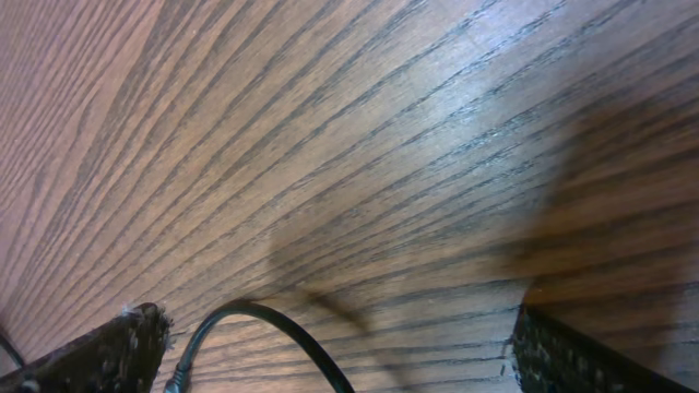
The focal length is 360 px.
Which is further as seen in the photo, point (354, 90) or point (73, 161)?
point (73, 161)

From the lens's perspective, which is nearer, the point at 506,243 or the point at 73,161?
the point at 506,243

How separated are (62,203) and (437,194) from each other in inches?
8.61

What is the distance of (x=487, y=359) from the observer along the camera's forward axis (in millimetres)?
104

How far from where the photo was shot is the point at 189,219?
154mm

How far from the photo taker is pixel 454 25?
8.8 centimetres

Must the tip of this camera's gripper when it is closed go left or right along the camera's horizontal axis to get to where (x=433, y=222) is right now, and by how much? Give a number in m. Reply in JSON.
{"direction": "right", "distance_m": 0.025}

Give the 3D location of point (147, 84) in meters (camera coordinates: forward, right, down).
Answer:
(0.147, -0.083, -0.046)

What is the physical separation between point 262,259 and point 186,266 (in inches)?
1.92

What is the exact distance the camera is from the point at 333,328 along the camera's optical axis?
0.13 meters

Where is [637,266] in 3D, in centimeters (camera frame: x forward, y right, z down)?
(8.2, 6.8, 1.7)

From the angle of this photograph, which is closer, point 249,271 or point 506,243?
point 506,243

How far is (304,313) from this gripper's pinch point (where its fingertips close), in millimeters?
44

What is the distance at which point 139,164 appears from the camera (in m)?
0.16

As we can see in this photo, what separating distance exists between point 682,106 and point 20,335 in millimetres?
428

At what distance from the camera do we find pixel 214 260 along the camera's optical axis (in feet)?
0.50

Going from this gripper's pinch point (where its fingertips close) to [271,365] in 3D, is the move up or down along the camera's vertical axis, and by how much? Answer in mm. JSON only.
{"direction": "down", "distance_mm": 38}

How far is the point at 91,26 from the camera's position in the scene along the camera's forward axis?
15.6 centimetres

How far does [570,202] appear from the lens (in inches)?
3.35

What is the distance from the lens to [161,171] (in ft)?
0.51

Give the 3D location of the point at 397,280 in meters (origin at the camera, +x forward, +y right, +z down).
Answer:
(0.113, 0.016, 0.027)

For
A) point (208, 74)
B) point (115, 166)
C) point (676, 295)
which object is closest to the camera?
point (676, 295)

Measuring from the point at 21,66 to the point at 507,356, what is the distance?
0.27 metres

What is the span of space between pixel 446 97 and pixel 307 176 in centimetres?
5.1

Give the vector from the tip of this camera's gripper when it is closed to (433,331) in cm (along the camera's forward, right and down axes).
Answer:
(1.6, 2.7, 0.8)

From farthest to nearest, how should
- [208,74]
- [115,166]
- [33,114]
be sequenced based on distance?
1. [33,114]
2. [115,166]
3. [208,74]
